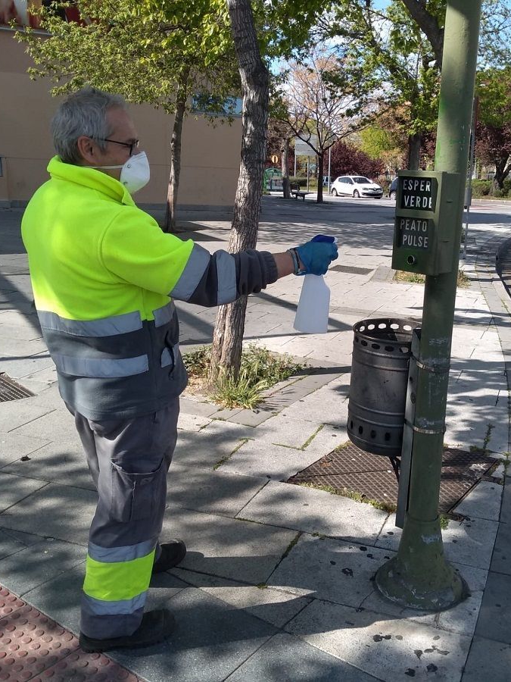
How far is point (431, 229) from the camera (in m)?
2.56
